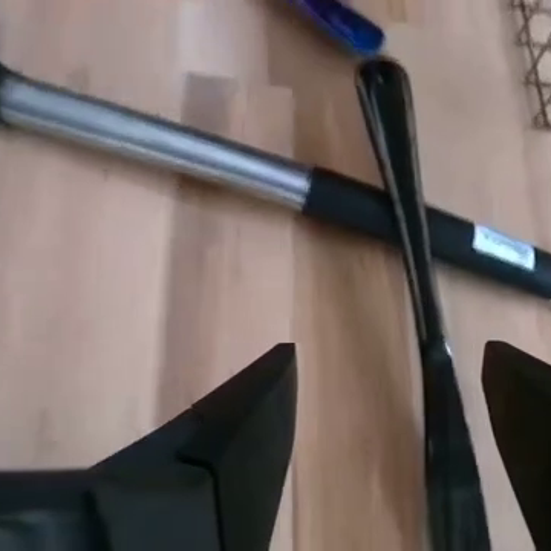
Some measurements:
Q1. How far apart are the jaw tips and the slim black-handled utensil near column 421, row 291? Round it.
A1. ~3 inches

